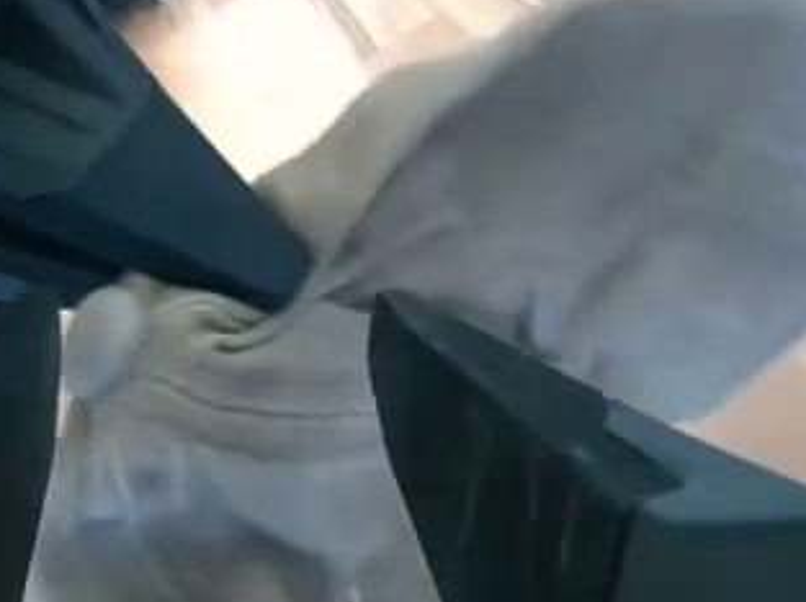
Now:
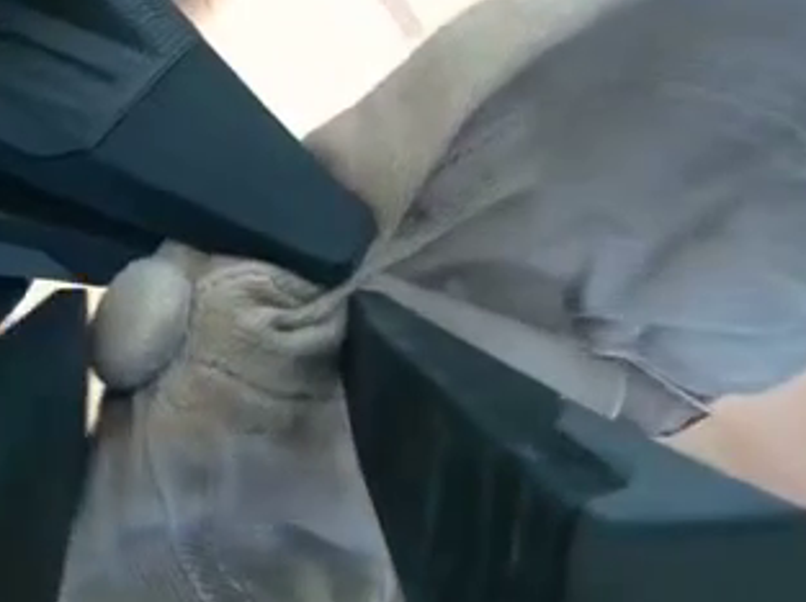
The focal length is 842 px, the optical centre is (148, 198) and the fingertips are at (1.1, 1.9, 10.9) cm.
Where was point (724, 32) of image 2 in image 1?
[612, 86]
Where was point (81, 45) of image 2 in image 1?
[58, 98]
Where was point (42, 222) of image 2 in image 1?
[20, 254]
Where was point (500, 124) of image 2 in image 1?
[423, 170]
